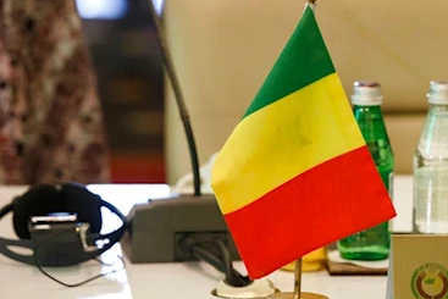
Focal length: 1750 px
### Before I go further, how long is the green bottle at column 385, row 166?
Roughly 0.7 feet

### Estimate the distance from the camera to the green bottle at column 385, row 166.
Roughly 6.5 feet

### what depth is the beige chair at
Roughly 8.2 feet

